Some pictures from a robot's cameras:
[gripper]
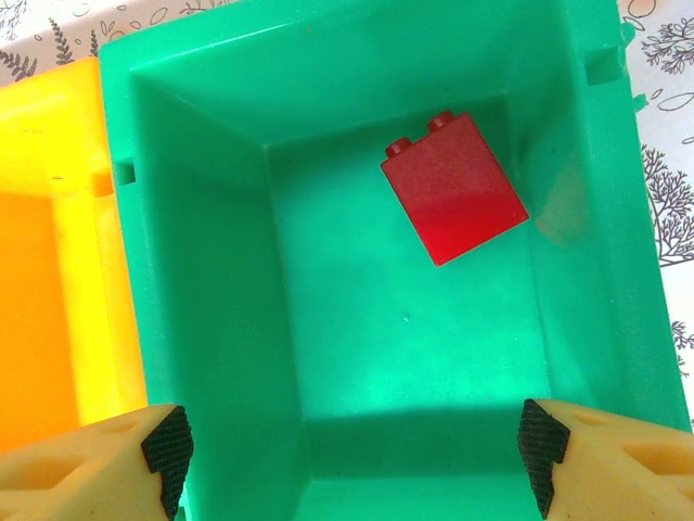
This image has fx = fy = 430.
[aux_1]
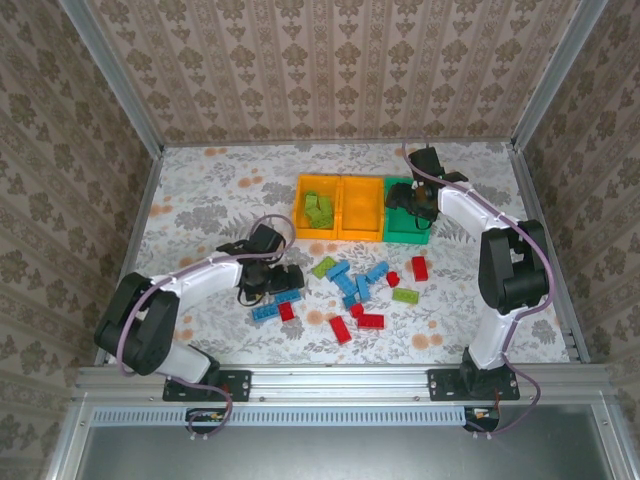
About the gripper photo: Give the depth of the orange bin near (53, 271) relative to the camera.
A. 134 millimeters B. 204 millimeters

B.

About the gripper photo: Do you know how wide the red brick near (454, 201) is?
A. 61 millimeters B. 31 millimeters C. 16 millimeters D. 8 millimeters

B.

